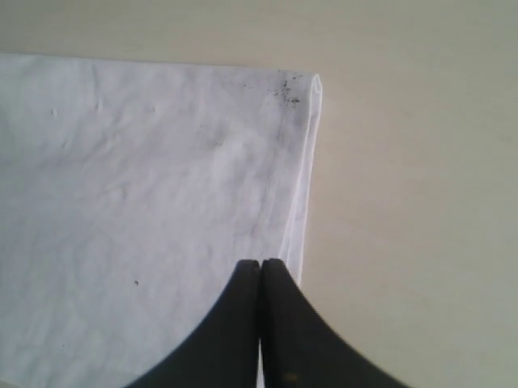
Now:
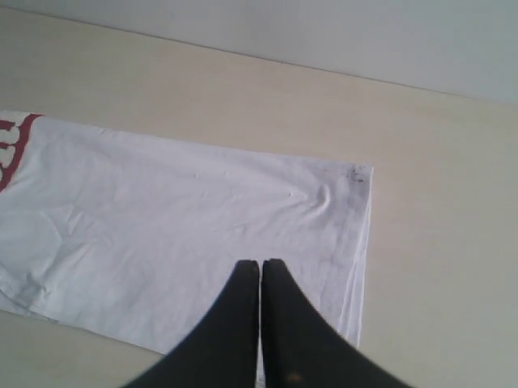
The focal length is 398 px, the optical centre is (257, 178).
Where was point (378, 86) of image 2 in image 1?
out of view
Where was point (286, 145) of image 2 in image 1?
[188, 47]
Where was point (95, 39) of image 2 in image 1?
out of view
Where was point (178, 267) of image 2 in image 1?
[33, 256]
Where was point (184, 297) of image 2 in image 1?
[43, 301]
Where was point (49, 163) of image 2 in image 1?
out of view
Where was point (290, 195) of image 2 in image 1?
[192, 132]
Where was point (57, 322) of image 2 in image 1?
out of view
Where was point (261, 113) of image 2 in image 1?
out of view
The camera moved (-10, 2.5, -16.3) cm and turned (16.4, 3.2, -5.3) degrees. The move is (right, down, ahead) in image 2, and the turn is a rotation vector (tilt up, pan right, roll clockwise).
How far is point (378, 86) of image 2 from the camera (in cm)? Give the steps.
In image 1: out of view, so can't triangulate
Depth ≈ 51.5 cm
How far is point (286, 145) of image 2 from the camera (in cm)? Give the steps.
In image 1: (188, 47)
Lens distortion: small
With the camera's turn undone = (188, 47) rotated by (-16.4, -3.2, 5.3) degrees = (176, 158)
Shift in x = 176 − 286 = -110 px
Pixels from centre = 176 − 257 = -81 px
Depth = (focal length × move right − pixels from centre × move ahead) ÷ shift = (398 × (-10) − (-81) × (-16.3)) ÷ (-110) = (-3980 − 1320.3) ÷ (-110) = -5300.3 ÷ (-110) = 48.2 cm
